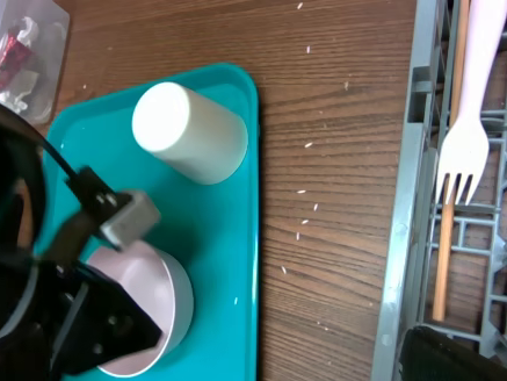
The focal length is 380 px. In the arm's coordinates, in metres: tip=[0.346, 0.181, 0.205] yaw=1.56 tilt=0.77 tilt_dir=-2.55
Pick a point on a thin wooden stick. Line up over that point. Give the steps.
Thin wooden stick: at (449, 208)
Spot straight below the gripper: (363, 300)
Offset right in the picture ≈ 0.059 m
Offset up in the picture ≈ 0.060 m
Picture right, in the arm's axes = (cos(yaw), sin(yaw)) = (cos(1.56), sin(1.56)) = (0.011, 1.000)
Picture up, in the arm's axes = (-sin(yaw), cos(yaw)) = (-1.000, 0.011)
Move = offset right × picture right + offset up × picture up = 0.059 × (0.011, 1.000) + 0.060 × (-1.000, 0.011) = (-0.059, 0.060) m
Target = tip + move = (0.346, 0.181) + (-0.059, 0.060) = (0.287, 0.241) m
Distance to move = √((-0.059)² + 0.060²) = 0.084 m
Lined up to begin with (within 0.02 m)? 0.084 ≥ 0.02, so no
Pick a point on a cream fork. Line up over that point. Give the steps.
Cream fork: at (464, 150)
Spot straight below the gripper: (363, 300)
Offset right in the picture ≈ 0.070 m
Offset up in the picture ≈ 0.092 m
Picture right, in the arm's axes = (cos(yaw), sin(yaw)) = (cos(1.56), sin(1.56)) = (0.011, 1.000)
Picture up, in the arm's axes = (-sin(yaw), cos(yaw)) = (-1.000, 0.011)
Move = offset right × picture right + offset up × picture up = 0.070 × (0.011, 1.000) + 0.092 × (-1.000, 0.011) = (-0.091, 0.071) m
Target = tip + move = (0.346, 0.181) + (-0.091, 0.071) = (0.255, 0.252) m
Distance to move = √((-0.091)² + 0.071²) = 0.115 m
Lined up to begin with (within 0.02 m)? 0.115 ≥ 0.02, so no
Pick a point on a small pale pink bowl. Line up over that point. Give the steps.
Small pale pink bowl: at (142, 267)
Spot straight below the gripper: (363, 300)
Offset right in the picture ≈ -0.203 m
Offset up in the picture ≈ 0.025 m
Picture right, in the arm's axes = (cos(yaw), sin(yaw)) = (cos(1.56), sin(1.56)) = (0.011, 1.000)
Picture up, in the arm's axes = (-sin(yaw), cos(yaw)) = (-1.000, 0.011)
Move = offset right × picture right + offset up × picture up = -0.203 × (0.011, 1.000) + 0.025 × (-1.000, 0.011) = (-0.027, -0.203) m
Target = tip + move = (0.346, 0.181) + (-0.027, -0.203) = (0.319, -0.022) m
Distance to move = √((-0.027)² + (-0.203)²) = 0.205 m
Lined up to begin with (within 0.02 m)? 0.205 ≥ 0.02, so no
